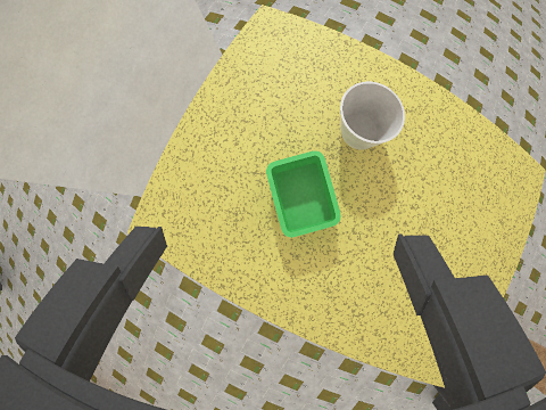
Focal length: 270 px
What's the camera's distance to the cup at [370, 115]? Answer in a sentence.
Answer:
From the lens, the cup at [370, 115] is about 40 centimeters away.
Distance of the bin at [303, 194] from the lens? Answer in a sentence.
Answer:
From where the picture was taken, the bin at [303, 194] is about 41 centimeters away.
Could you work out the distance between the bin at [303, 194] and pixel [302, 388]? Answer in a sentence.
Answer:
A string stretched from the bin at [303, 194] to pixel [302, 388] would measure 131 centimeters.
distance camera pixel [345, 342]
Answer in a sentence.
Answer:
The camera is separated from pixel [345, 342] by 40 centimeters.
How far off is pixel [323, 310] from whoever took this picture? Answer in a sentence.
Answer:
Looking through the camera, pixel [323, 310] is about 41 centimeters away.
